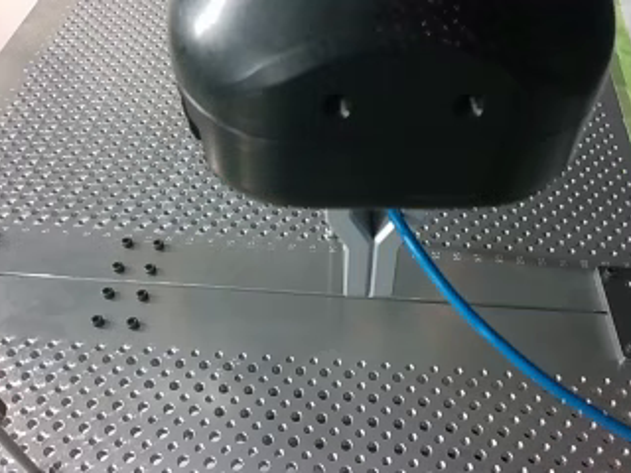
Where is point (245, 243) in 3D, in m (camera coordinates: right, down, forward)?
(-0.068, 0.007, 0.582)

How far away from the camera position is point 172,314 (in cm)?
52.6

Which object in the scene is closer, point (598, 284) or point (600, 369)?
point (600, 369)

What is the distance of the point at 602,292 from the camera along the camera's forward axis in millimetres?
542

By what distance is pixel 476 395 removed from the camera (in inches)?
18.72

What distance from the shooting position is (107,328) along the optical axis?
516 millimetres

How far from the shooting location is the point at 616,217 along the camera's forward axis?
1.994 feet

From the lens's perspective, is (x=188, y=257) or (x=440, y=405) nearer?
(x=440, y=405)

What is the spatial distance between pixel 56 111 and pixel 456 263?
494 millimetres

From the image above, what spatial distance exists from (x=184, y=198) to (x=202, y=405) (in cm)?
23.5

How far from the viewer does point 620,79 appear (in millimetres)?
770

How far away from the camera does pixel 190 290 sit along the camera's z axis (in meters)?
0.544

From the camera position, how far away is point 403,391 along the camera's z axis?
47.8cm

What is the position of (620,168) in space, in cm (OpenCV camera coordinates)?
(33.4, -7.5, 65.8)

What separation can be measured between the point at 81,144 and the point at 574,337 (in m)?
0.545

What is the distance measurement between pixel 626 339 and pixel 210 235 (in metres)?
0.388

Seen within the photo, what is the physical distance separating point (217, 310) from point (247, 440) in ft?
0.408

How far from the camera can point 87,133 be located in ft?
2.266

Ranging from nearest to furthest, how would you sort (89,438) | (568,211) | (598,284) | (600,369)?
(89,438) → (600,369) → (598,284) → (568,211)

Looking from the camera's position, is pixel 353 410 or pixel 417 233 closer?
pixel 353 410

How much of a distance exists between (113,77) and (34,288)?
331 mm

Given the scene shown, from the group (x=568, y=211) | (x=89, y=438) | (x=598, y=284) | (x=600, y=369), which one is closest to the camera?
(x=89, y=438)

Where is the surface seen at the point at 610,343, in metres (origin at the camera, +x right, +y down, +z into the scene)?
(0.252, 0.092, 0.509)
